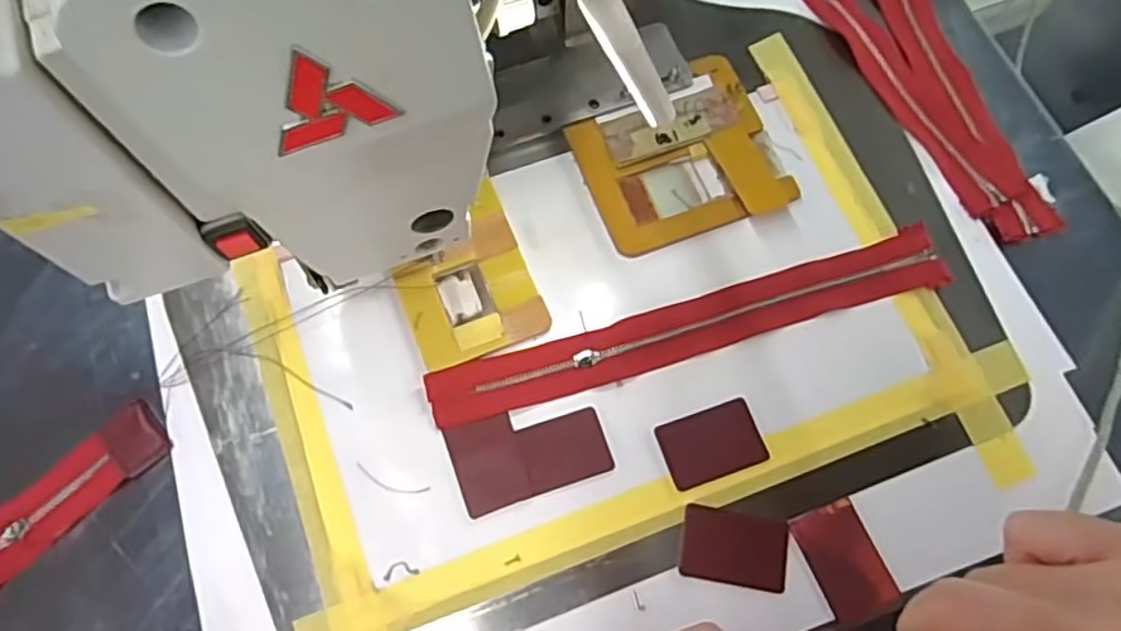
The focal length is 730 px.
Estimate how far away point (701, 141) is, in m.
0.43
